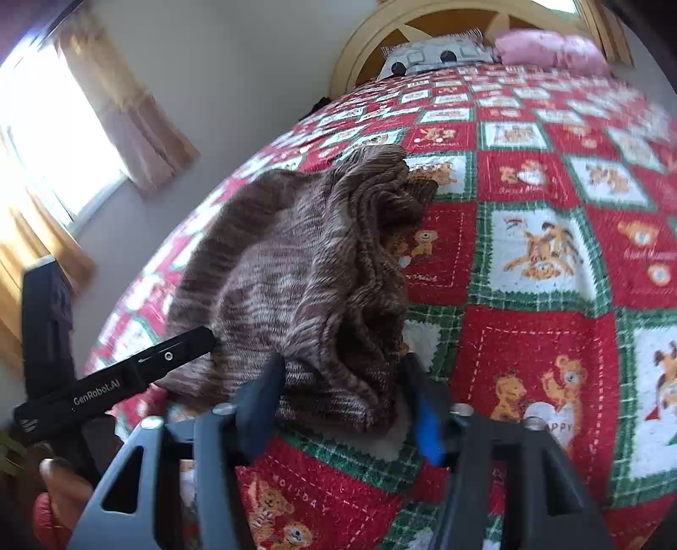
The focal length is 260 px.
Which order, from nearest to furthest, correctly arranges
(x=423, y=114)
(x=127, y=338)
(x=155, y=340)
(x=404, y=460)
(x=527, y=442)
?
1. (x=527, y=442)
2. (x=404, y=460)
3. (x=155, y=340)
4. (x=127, y=338)
5. (x=423, y=114)

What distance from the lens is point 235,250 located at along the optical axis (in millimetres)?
219

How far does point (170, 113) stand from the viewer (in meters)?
1.017

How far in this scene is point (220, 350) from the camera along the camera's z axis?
0.167m

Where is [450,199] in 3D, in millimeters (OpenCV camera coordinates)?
(88, -72, 185)

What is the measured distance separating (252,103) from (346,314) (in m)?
1.943

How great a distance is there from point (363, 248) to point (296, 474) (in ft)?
0.394

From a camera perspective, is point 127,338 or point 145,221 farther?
point 145,221

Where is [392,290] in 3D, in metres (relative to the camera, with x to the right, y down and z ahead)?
(0.026, 0.000, 0.127)

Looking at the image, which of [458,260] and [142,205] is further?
[142,205]

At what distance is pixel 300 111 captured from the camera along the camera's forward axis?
1648 mm

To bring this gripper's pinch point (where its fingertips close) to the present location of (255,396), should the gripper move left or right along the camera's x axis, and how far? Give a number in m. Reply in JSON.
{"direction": "left", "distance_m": 0.030}

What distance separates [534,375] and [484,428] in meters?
0.052

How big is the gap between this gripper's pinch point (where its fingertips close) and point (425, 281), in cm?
6.7

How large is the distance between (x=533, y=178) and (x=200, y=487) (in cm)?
26.9

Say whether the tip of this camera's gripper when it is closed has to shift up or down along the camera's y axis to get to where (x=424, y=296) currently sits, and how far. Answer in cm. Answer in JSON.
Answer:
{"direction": "up", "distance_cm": 3.3}

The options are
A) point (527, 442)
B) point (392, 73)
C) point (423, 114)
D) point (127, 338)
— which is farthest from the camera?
point (392, 73)

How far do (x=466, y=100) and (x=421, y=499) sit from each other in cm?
57.5

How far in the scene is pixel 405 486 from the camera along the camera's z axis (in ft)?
0.275

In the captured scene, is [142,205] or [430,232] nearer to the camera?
[430,232]

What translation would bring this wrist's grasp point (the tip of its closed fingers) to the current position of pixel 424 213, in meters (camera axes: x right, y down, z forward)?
(0.063, -0.095, 0.055)

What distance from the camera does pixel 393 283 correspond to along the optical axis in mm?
130

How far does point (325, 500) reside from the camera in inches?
3.56

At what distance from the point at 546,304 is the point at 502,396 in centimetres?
5.5

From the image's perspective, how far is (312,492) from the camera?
9.5 cm

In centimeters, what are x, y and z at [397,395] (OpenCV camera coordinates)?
(2.6, 4.7, 10.9)

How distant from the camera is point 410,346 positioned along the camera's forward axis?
12.6cm
